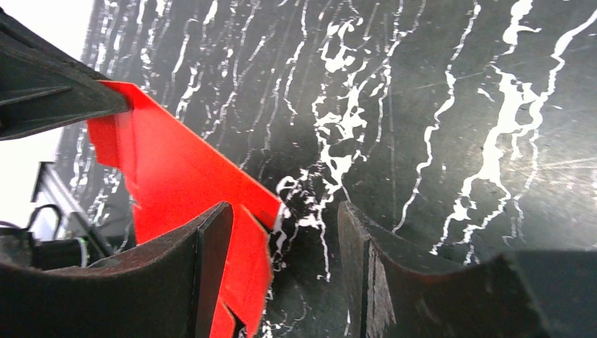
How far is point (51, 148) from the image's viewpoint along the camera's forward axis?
632mm

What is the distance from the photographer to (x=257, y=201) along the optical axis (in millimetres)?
170

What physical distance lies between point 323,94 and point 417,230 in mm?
127

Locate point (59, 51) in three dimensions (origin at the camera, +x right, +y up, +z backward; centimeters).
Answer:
(-15.7, 7.9, -19.8)

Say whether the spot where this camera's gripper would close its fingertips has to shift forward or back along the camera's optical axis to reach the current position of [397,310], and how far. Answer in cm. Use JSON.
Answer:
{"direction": "back", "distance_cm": 8.7}

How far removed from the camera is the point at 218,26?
13.33 inches

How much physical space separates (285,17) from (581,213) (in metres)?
0.259

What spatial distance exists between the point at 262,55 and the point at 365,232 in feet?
0.794

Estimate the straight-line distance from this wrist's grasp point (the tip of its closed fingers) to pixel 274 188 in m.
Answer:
0.122

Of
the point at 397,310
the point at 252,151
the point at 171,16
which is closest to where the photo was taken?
the point at 397,310

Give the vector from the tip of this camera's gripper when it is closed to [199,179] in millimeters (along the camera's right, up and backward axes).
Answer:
(-58, 12, -54)

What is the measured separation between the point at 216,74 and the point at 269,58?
0.077 meters

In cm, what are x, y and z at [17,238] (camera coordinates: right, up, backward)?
(-36.6, -8.6, -39.3)

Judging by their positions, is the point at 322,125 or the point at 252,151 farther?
the point at 252,151

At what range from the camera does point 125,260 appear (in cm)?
7.7

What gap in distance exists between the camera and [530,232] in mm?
163

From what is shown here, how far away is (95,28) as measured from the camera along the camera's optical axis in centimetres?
55.2

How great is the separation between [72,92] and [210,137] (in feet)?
0.460

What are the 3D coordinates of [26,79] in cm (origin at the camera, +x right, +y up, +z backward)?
(-16.7, 5.7, -18.5)

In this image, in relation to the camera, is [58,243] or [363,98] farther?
[58,243]

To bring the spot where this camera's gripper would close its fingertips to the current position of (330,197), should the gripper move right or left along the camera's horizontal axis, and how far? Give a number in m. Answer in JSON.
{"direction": "right", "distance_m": 0.032}

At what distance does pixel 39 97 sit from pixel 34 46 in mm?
31

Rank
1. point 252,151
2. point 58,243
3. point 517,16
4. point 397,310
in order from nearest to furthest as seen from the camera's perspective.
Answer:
point 397,310 < point 517,16 < point 252,151 < point 58,243

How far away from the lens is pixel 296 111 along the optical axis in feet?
0.864

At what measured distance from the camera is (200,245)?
0.322 feet

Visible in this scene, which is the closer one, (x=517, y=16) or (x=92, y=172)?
(x=517, y=16)

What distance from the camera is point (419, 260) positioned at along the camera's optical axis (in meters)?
0.074
